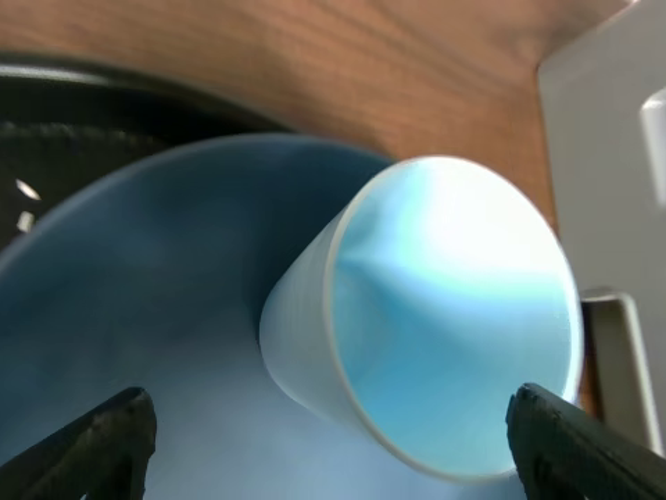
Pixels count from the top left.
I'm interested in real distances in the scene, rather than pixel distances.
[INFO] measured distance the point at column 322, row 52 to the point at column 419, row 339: 0.15 m
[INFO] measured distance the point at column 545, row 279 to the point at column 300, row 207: 0.09 m
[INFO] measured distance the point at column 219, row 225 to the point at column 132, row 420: 0.08 m
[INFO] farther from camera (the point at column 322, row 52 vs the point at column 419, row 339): the point at column 322, row 52
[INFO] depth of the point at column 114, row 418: 0.08 m
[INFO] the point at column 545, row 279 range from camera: 0.13 m
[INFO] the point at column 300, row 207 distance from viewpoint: 0.17 m
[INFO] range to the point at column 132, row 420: 0.09 m
